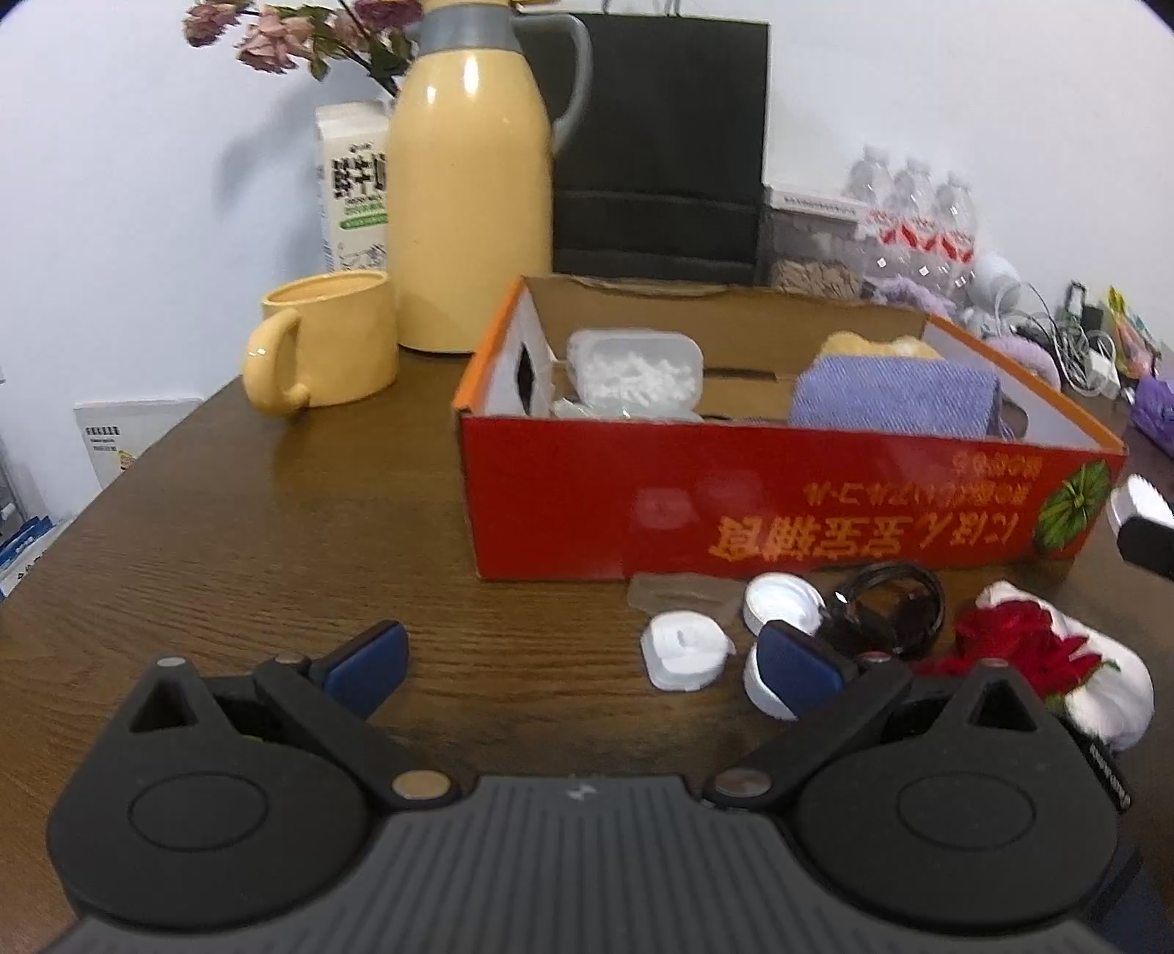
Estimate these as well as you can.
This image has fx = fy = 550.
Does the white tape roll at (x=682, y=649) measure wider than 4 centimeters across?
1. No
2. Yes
1
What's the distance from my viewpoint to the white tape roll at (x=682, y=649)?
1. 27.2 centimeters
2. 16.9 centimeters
2
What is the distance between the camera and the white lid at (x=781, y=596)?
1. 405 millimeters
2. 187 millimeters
2
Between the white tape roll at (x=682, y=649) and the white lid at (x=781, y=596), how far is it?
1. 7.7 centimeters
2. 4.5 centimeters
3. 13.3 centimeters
2
